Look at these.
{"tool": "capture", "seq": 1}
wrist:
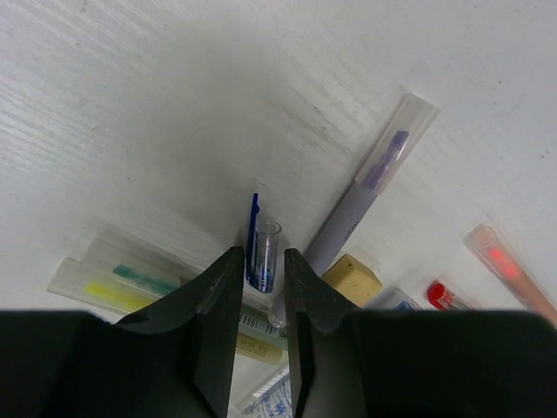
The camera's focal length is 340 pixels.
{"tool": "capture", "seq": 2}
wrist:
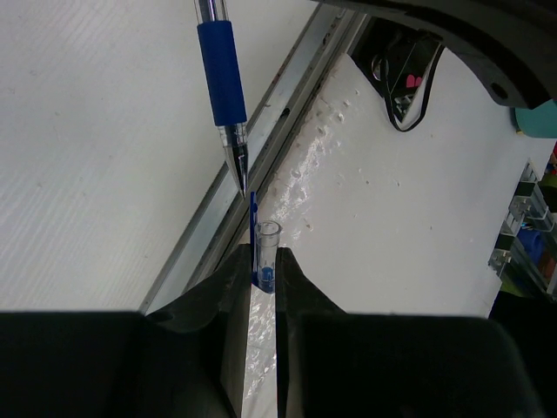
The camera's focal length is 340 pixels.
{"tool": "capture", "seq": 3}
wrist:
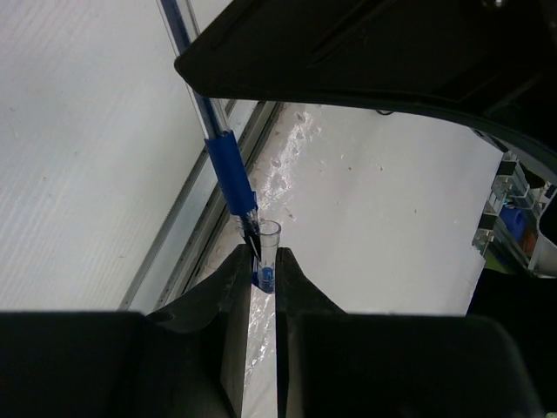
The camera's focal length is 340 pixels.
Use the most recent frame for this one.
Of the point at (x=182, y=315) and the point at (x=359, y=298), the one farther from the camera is the point at (x=359, y=298).
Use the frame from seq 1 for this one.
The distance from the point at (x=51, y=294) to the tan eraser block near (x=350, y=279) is 0.127 meters.
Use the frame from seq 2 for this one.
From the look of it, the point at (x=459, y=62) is 0.485 meters from the camera.
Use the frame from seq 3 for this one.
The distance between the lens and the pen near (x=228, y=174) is 0.114 meters.
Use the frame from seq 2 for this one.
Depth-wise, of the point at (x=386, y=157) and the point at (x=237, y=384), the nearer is the point at (x=237, y=384).
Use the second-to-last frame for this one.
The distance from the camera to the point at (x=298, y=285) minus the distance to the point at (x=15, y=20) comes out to -0.107 meters.
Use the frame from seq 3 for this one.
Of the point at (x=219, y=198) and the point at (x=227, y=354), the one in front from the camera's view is the point at (x=227, y=354).
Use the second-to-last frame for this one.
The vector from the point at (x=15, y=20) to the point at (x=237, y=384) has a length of 0.247 meters.
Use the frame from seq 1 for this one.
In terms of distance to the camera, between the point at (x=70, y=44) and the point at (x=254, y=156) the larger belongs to the point at (x=254, y=156).
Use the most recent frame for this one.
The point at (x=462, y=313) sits 0.680 meters from the camera.
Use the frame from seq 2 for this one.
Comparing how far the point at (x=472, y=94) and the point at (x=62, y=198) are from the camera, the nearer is the point at (x=62, y=198).
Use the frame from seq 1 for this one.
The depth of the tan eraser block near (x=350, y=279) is 0.155 meters.
